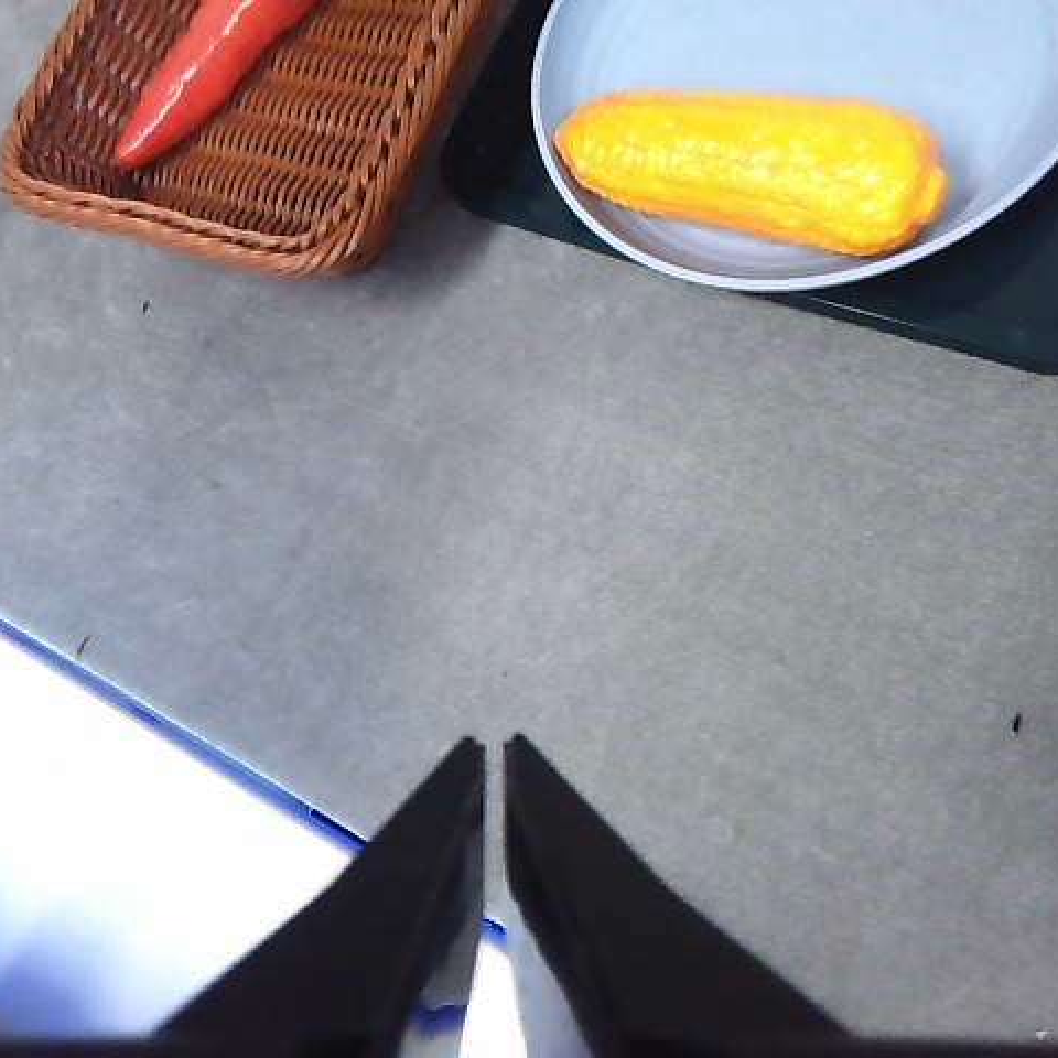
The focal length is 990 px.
Query: If this photo were printed on clear film and viewed from the front, would the orange-yellow corn be on the left or right of the carrot?
Result: right
Query: Passing an item from the spot of the carrot to the spot of the orange-yellow corn, which image direction does it move: right or left?
Result: right
